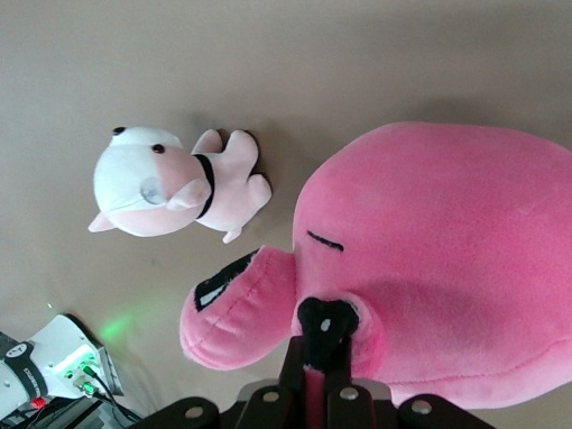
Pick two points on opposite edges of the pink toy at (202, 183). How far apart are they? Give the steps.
True span ≈ 18.5 cm
Opposite edges: (94, 176), (269, 188)
Span in pixels = √((269 − 94)² + (188 − 176)²) = 175 px
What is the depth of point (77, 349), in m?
0.99
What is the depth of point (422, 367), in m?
0.17
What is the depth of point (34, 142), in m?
0.79
